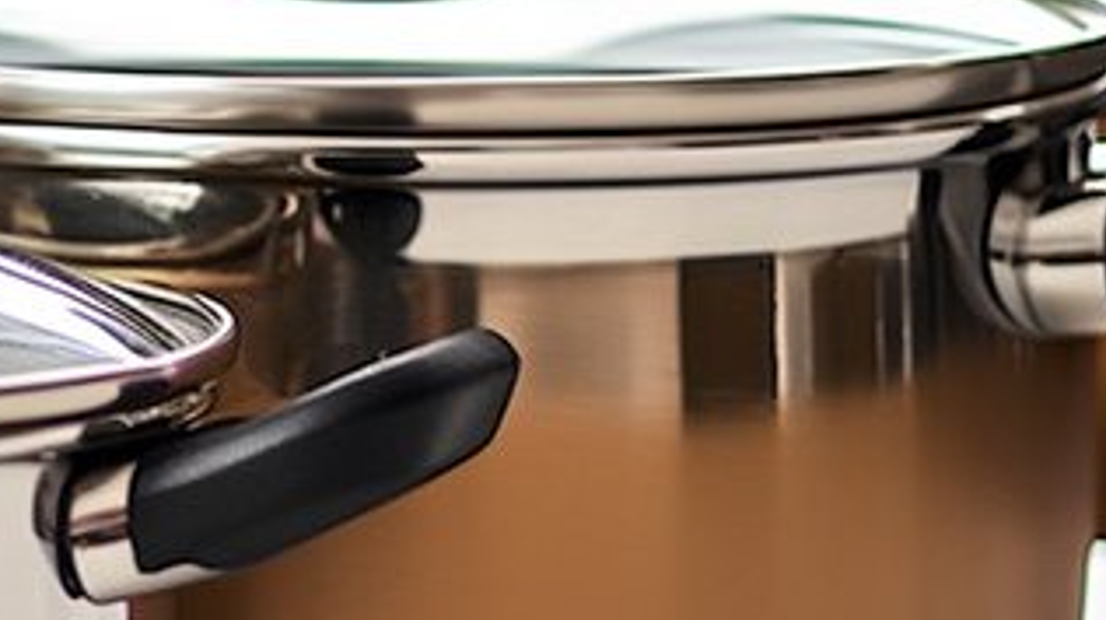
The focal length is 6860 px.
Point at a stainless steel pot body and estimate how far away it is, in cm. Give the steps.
Pixel: (607, 569)
Endpoints: (187, 600), (1090, 527)
Apparent size = sqrt((1090 - 187)**2 + (600 - 527)**2) = 906 px
Physical size ~ 14.8 cm
Distance = focal length * physical size / apparent size = 6860 * 14.8 / 906 = 112.1 cm
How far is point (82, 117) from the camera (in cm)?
111.1
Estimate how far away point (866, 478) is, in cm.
113.0
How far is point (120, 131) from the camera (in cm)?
110.8
